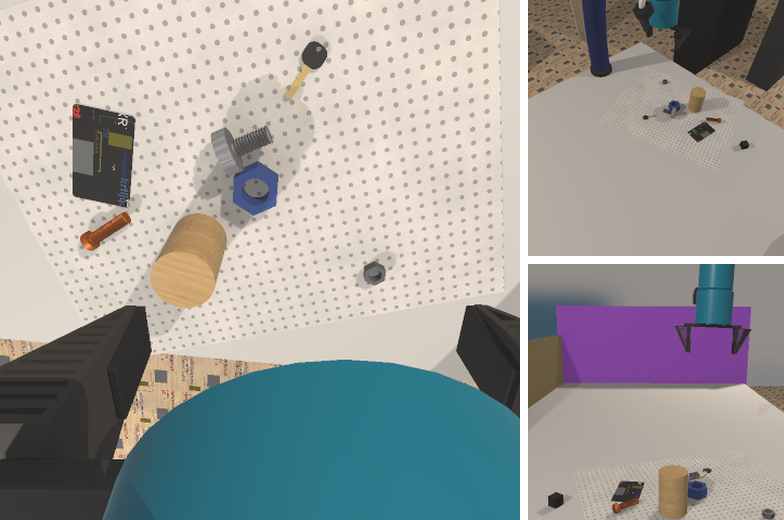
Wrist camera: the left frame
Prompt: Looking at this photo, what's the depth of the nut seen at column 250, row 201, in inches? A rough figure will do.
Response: 16 inches

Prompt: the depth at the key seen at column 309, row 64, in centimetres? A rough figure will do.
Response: 35 centimetres

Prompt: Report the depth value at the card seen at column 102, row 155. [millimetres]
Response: 399 millimetres

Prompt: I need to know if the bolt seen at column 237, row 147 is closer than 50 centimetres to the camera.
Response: yep

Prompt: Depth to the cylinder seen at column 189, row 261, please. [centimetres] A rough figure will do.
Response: 35 centimetres

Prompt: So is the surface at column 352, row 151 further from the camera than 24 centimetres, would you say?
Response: yep

